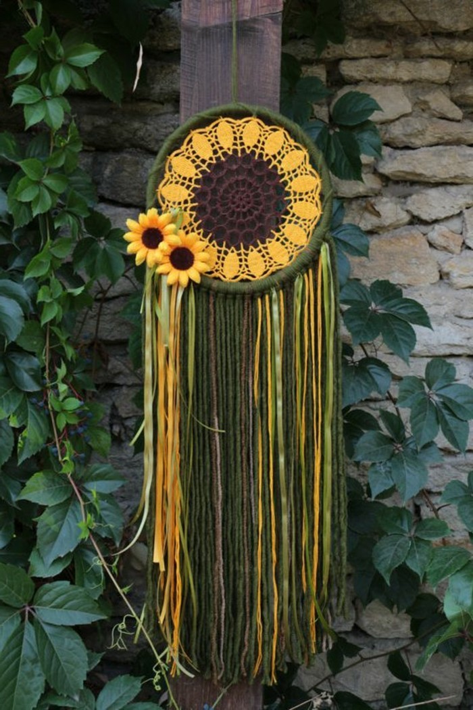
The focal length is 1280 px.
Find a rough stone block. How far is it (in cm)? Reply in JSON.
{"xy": [395, 71], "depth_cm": 172.6}
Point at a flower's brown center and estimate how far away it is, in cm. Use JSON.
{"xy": [240, 200], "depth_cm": 138.1}
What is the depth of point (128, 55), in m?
1.628
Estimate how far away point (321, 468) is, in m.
1.398
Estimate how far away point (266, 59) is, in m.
1.401
